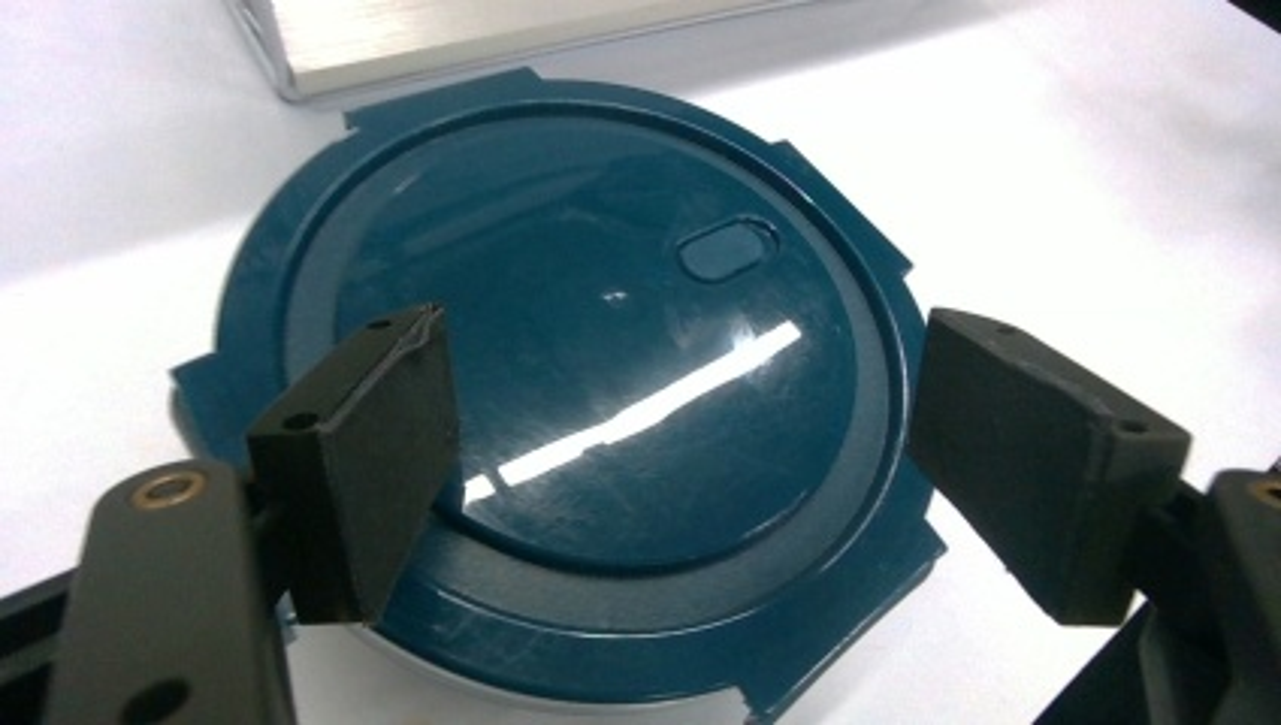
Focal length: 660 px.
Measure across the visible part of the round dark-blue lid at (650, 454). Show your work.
Actual size ≈ 14.0 cm
Opposite edges: (338, 142), (842, 646)
Size in pixels = √((842 − 338)² + (646 − 142)²) = 713 px
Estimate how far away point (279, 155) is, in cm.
22.3
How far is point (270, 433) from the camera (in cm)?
6.7
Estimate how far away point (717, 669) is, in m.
0.096
